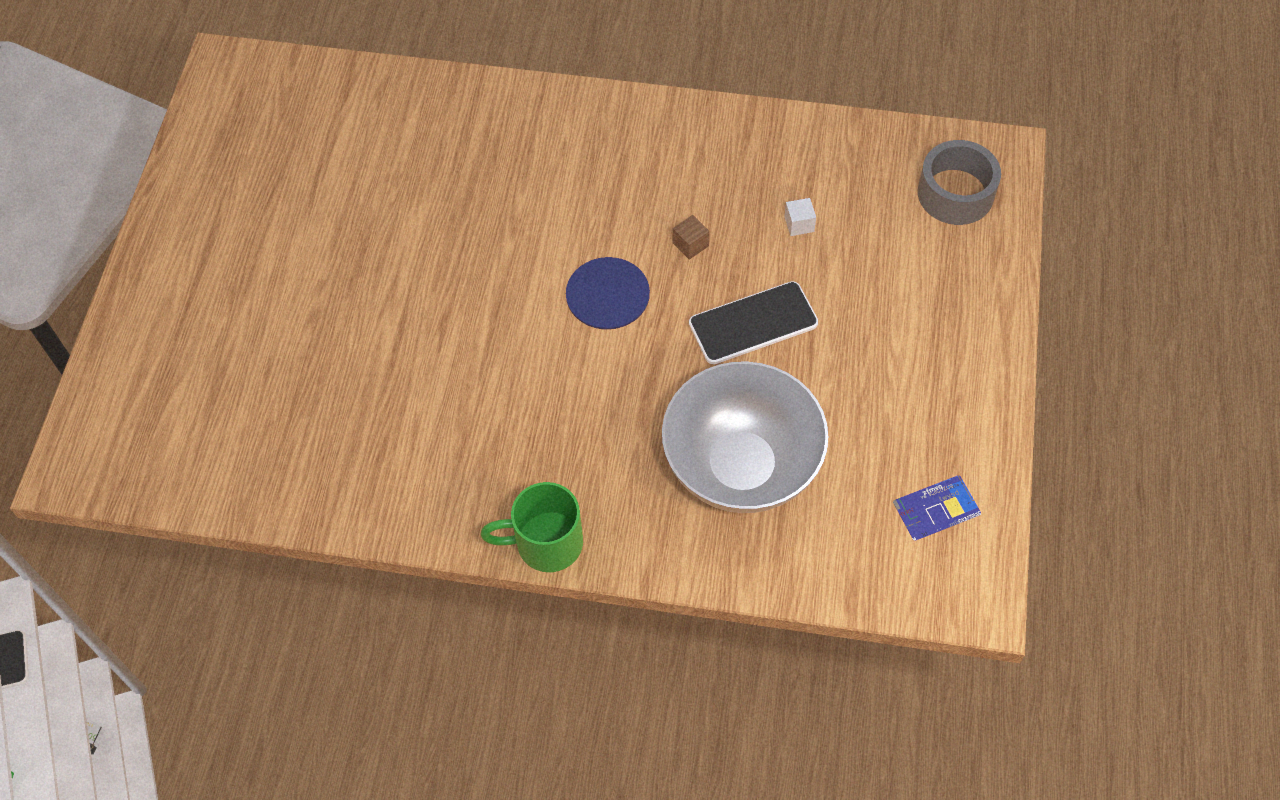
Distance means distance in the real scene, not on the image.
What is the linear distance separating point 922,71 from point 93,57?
168.8 centimetres

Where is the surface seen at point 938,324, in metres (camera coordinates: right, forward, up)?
(0.361, 1.839, 0.091)

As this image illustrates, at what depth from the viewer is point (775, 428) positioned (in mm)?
1762

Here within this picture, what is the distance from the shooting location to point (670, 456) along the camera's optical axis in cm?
169.9

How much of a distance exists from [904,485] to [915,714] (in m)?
0.806

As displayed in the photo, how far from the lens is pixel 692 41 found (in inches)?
122.29

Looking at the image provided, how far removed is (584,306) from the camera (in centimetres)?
185.5

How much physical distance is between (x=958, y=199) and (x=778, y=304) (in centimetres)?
25.9

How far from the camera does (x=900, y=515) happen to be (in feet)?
5.633

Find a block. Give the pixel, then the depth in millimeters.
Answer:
[800,217], 1881 millimeters

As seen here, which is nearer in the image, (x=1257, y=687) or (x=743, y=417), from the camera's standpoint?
(x=743, y=417)

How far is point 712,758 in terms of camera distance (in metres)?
2.392

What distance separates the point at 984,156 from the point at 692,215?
37.4 centimetres

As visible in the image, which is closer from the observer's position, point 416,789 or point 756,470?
point 756,470

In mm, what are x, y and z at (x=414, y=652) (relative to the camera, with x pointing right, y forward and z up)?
(-368, 2484, -413)

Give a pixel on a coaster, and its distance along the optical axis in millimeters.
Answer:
(607, 293), 1863 millimeters

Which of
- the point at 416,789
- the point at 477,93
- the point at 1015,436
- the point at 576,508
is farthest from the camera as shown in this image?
the point at 416,789

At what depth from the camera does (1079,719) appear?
2.412 metres

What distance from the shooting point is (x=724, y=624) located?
2499 mm
